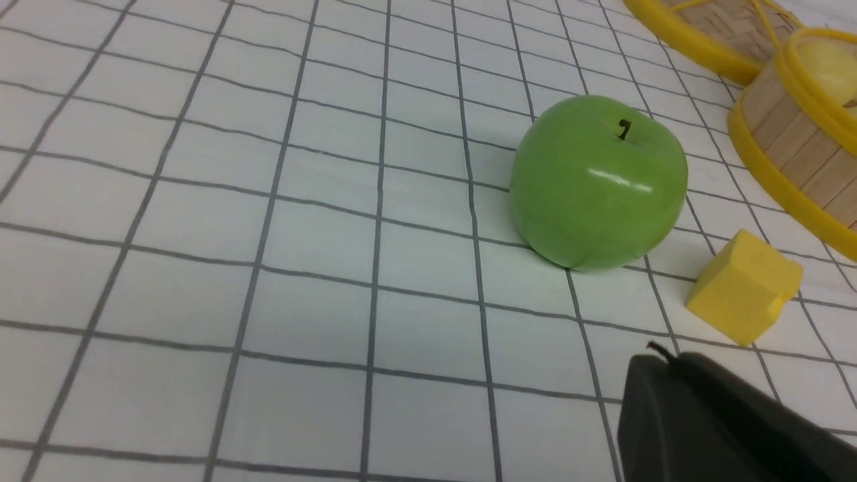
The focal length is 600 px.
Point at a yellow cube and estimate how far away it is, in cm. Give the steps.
Position in the image: (745, 286)
Endpoints: (717, 329), (772, 247)
Span in pixels = sqrt((772 - 717)^2 + (329 - 247)^2) = 99 px
Real span ≈ 4.7 cm
Distance = focal length * real span / span in pixels = 600 * 4.7 / 99 = 28.5 cm
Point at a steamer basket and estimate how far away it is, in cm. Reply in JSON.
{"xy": [796, 140], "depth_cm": 38.7}
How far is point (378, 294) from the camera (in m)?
0.248
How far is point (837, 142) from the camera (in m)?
0.365
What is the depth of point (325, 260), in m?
0.252
